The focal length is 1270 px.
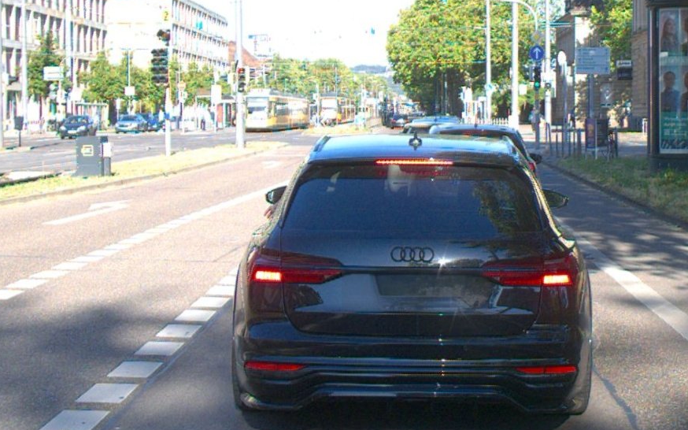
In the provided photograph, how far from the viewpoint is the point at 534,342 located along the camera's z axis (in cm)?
589

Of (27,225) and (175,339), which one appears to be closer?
(175,339)

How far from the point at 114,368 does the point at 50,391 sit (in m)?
0.73

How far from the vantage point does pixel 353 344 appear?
5.97 meters

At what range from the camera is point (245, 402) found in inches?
235

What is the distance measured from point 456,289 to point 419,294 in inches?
6.9

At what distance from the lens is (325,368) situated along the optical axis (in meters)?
5.95

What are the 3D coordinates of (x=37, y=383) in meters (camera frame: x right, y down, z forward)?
(-1.78, 0.92, 7.64)

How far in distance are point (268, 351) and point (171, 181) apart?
23305 millimetres

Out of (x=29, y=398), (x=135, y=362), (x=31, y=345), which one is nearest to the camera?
(x=29, y=398)

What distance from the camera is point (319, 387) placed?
594 centimetres

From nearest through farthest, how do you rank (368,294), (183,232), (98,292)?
(368,294), (98,292), (183,232)

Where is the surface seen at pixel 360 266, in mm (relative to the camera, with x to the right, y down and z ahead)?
(82, 230, 6003)

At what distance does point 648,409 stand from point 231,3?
150 ft

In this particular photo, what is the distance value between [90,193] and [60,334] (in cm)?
1563

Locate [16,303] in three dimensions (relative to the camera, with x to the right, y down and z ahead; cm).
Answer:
(-263, 67, 1052)

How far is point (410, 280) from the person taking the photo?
19.5ft

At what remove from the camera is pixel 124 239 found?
16006mm

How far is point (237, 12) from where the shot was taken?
167 feet

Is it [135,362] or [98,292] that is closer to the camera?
[135,362]

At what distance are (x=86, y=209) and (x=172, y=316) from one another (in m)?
11.2

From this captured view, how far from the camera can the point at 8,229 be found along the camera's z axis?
674 inches

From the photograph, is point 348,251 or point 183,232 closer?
point 348,251
